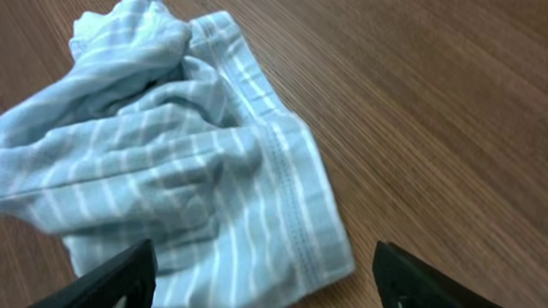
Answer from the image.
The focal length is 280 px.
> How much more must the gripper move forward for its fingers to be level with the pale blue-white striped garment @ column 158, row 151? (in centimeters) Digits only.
3.9
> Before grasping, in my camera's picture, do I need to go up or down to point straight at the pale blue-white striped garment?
up
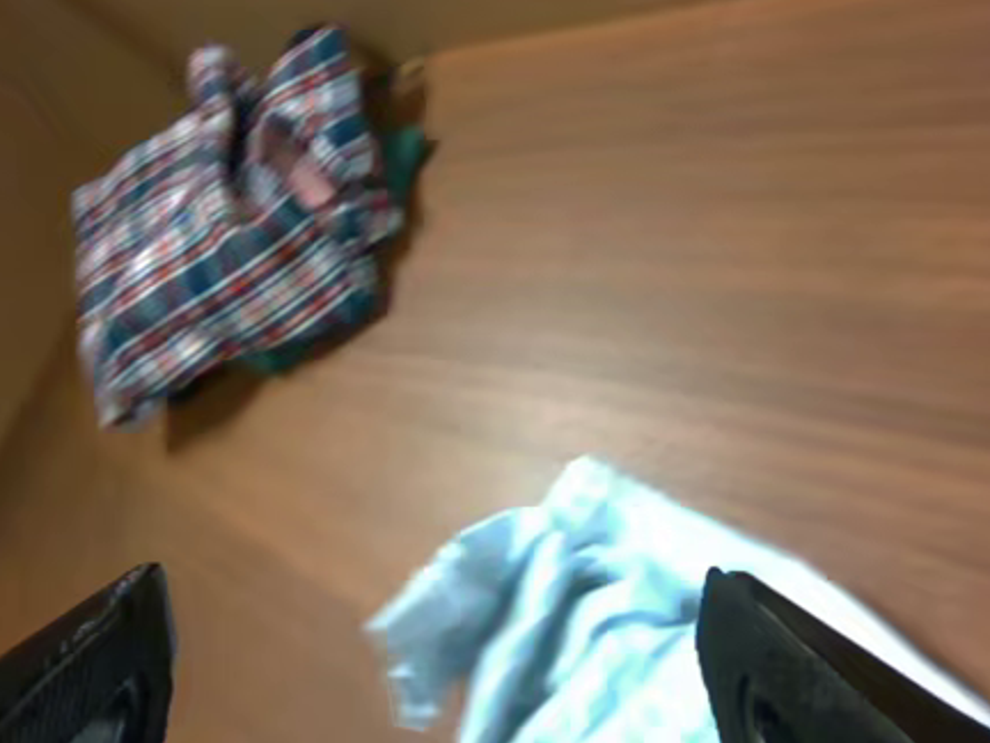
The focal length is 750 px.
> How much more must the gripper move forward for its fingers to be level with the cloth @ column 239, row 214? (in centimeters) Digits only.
38.1
